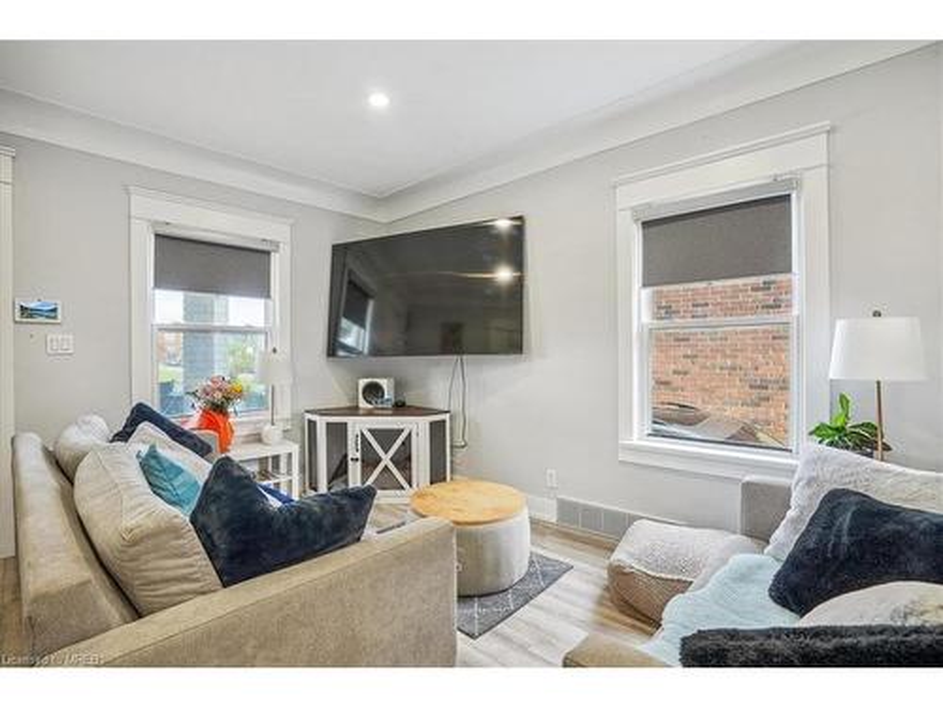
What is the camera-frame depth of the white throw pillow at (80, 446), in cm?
175.8
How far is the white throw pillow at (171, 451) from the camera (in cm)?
190.5
